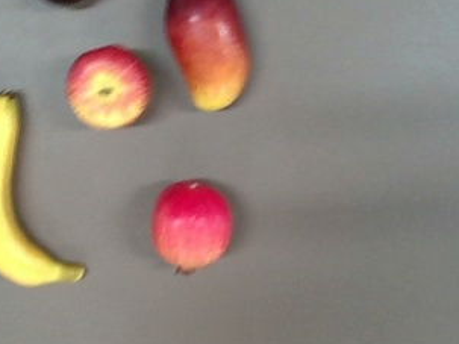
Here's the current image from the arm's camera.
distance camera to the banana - 55.4 centimeters.
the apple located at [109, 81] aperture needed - 7.1 centimeters.
